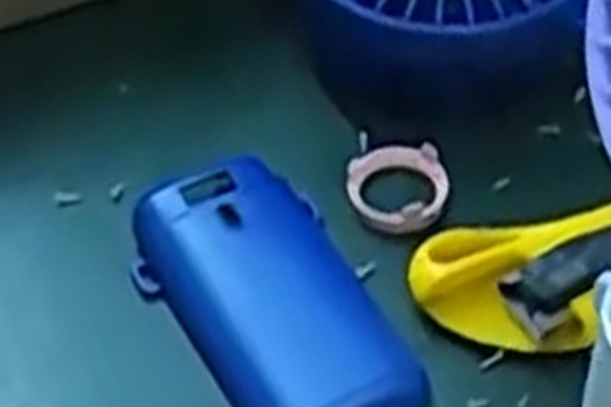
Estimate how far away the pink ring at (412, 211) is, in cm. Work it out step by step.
Endpoints: (345, 188), (450, 188)
Physical size ~ 2.9 cm
Size in the image = 450 - 345 = 105 px
Focal length ~ 1480 px
Depth = focal length * physical size / size in the image = 1480 * 2.9 / 105 = 40.9 cm
